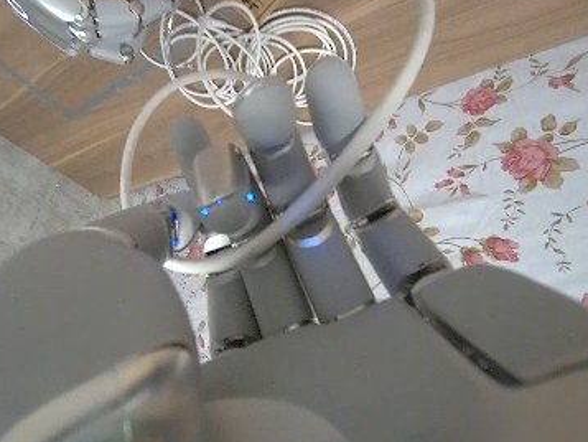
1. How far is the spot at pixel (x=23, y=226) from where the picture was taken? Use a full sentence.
In this image, the depth of the spot at pixel (x=23, y=226) is roughly 31.4 inches.
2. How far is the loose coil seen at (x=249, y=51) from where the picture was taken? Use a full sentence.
In this image, the depth of the loose coil seen at (x=249, y=51) is roughly 21.7 inches.
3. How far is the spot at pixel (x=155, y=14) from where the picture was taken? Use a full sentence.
In this image, the depth of the spot at pixel (x=155, y=14) is roughly 12.8 inches.
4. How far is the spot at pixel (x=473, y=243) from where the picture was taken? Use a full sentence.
In this image, the depth of the spot at pixel (x=473, y=243) is roughly 19.8 inches.
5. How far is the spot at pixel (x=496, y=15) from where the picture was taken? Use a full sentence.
In this image, the depth of the spot at pixel (x=496, y=15) is roughly 21.1 inches.
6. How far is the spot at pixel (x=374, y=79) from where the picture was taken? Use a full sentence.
In this image, the depth of the spot at pixel (x=374, y=79) is roughly 24.6 inches.
